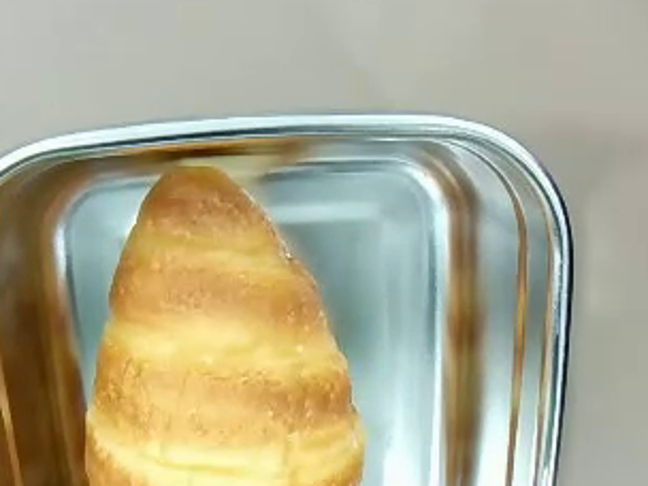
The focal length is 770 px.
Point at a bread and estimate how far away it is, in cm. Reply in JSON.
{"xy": [224, 440], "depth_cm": 16.4}
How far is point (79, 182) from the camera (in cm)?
18.5
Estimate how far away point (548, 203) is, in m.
0.143
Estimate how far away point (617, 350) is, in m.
0.212
